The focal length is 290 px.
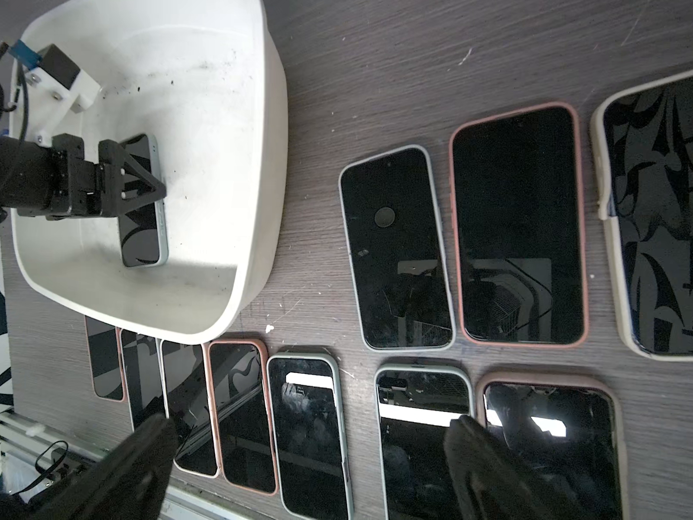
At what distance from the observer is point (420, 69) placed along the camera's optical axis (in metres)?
0.233

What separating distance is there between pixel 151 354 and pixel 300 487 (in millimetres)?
238

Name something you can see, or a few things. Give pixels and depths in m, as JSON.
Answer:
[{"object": "phone", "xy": [143, 243], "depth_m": 0.338}, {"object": "box", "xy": [270, 134], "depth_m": 0.207}]

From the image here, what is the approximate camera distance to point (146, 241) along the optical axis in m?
0.336

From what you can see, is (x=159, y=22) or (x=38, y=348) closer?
(x=159, y=22)

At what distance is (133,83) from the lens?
1.077 ft

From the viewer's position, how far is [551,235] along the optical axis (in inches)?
8.18

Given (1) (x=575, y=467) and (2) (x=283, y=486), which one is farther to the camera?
(2) (x=283, y=486)

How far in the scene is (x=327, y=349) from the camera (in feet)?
0.897

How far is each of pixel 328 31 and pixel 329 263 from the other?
19.1 centimetres

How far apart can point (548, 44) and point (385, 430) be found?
0.957 ft

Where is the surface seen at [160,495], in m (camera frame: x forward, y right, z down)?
(0.081, -0.055, 0.065)

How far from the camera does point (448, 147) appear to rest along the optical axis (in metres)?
0.228

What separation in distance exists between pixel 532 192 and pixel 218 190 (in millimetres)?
284

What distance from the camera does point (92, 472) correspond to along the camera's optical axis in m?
0.062

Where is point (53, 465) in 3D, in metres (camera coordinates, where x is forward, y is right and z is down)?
(0.417, -0.466, 0.304)

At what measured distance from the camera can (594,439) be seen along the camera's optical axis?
207 mm

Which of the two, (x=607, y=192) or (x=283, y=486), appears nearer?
(x=607, y=192)
